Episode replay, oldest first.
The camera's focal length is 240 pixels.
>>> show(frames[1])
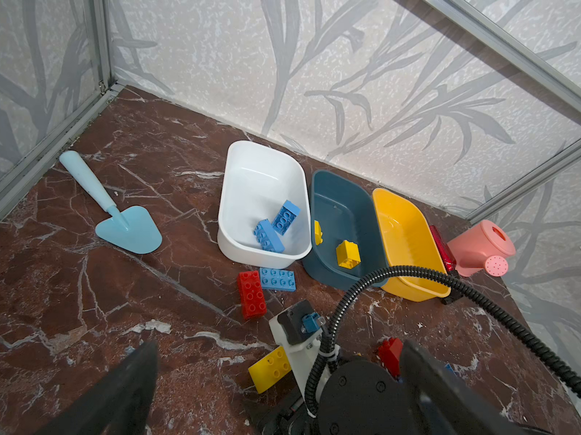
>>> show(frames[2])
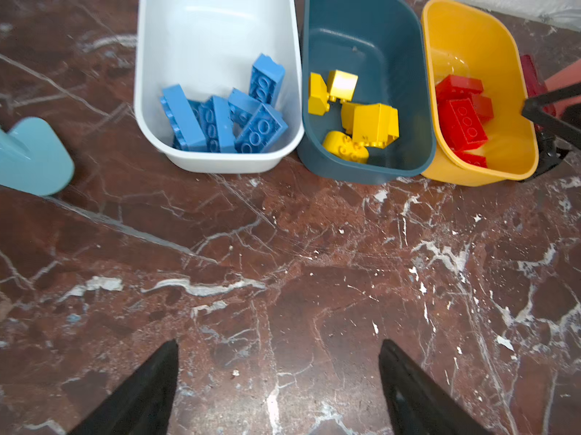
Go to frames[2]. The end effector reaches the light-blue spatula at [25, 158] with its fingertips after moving 25cm left, 3cm up and 19cm forward.
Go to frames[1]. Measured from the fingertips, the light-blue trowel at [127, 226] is 36cm away.
